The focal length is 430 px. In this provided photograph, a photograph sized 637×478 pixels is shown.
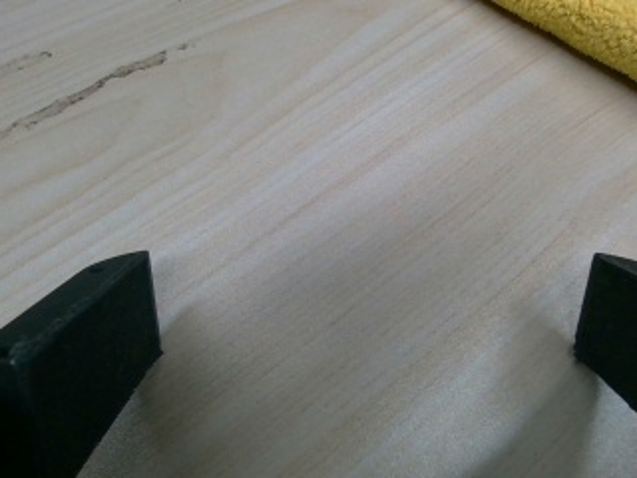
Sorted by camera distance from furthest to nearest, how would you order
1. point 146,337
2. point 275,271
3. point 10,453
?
point 275,271, point 146,337, point 10,453

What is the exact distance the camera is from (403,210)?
113 millimetres

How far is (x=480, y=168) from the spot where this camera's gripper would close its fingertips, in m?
0.04

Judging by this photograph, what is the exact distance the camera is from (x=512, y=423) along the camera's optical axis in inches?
3.51

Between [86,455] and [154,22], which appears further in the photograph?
[154,22]

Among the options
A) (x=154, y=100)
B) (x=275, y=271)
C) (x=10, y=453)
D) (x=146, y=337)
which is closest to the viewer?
(x=10, y=453)

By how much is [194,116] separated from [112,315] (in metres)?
0.08

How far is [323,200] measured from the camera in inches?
4.51

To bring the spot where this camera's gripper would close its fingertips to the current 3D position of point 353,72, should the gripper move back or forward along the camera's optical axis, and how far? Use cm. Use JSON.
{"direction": "forward", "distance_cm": 2.2}

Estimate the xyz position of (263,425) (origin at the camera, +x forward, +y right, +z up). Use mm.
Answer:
(90, -11, -39)

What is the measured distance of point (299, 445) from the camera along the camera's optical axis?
89 millimetres

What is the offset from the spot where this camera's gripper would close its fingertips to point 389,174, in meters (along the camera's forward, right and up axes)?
(0.005, 0.007, 0.025)

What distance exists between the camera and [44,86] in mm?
135

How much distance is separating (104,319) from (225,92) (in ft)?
0.28

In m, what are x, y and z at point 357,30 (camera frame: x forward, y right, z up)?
(0.144, 0.013, 0.070)

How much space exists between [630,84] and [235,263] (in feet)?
0.43

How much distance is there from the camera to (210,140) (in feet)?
0.41

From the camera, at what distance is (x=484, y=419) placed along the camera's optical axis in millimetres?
90

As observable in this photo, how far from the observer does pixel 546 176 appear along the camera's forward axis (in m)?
0.12

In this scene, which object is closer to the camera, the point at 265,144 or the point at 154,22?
the point at 265,144

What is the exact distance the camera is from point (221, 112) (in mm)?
129

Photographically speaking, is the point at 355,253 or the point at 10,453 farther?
the point at 355,253

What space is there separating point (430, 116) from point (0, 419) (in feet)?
0.39

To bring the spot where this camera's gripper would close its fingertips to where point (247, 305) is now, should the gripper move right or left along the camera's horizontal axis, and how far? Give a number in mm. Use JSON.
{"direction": "left", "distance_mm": 29}

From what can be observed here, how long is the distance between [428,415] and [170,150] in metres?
0.10

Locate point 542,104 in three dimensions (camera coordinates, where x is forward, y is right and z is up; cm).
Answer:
(12.8, 6.8, 4.1)

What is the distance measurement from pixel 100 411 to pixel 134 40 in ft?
0.41
